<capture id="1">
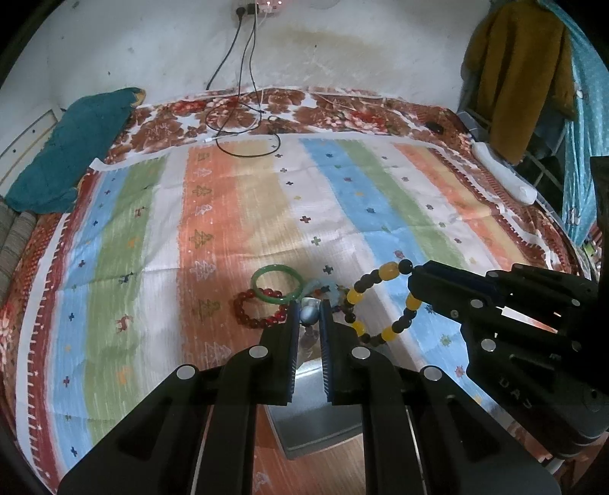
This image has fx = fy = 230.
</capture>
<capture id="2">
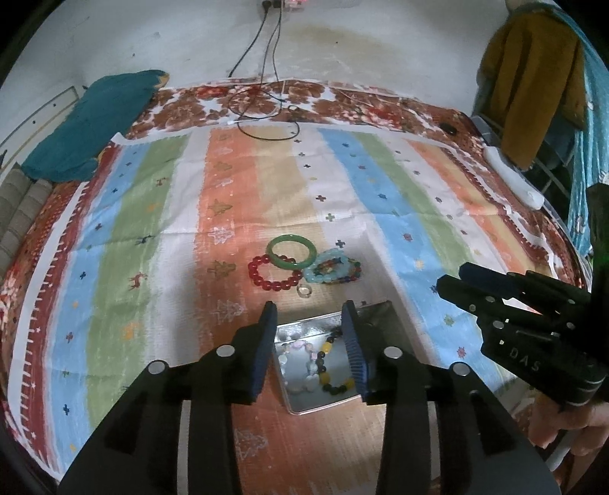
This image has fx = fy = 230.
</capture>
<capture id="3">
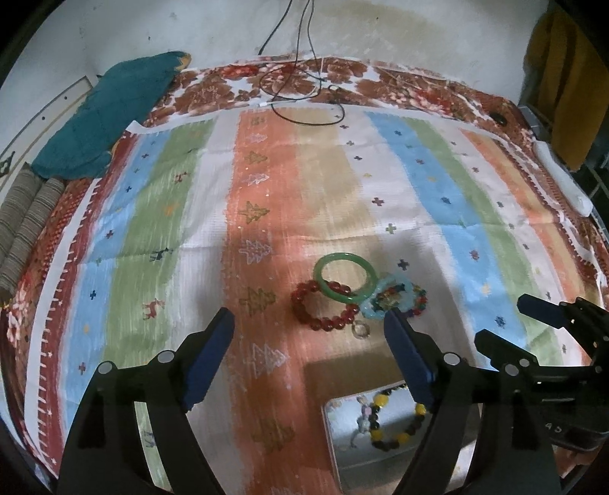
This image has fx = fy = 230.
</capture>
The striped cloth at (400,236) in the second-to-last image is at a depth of 0.41 m.
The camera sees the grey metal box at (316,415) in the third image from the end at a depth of 0.22 m.
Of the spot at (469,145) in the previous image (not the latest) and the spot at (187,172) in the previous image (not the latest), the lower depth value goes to the spot at (187,172) in the previous image (not the latest).
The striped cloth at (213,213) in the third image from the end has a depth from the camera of 0.41 m.
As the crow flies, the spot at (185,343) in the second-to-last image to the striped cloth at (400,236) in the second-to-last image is 0.39 m.
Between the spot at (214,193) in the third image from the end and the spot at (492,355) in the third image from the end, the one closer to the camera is the spot at (492,355) in the third image from the end.
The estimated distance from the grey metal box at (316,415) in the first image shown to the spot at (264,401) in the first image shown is 0.22 m.
